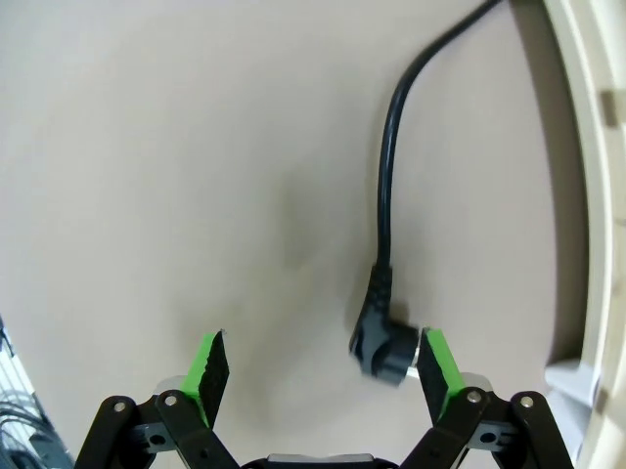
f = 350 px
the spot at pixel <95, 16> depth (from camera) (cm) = 16
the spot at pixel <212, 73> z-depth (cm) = 17
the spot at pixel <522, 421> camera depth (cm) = 8
